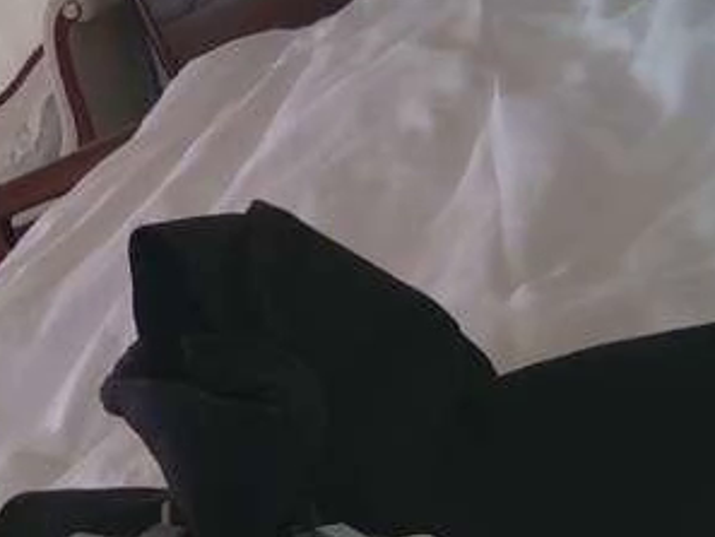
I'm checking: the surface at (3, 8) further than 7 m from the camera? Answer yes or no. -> No
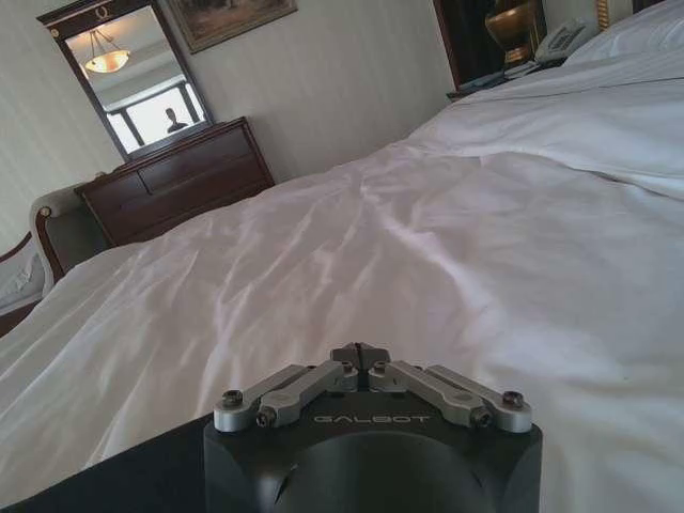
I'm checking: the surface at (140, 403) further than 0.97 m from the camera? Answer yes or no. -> No
